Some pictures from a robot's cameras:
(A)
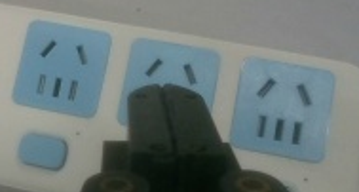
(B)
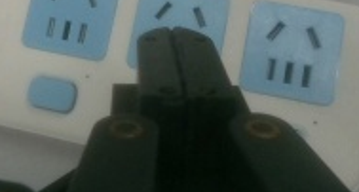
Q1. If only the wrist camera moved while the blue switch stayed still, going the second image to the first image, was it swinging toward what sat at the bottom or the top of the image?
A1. the top

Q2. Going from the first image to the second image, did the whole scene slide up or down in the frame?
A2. up

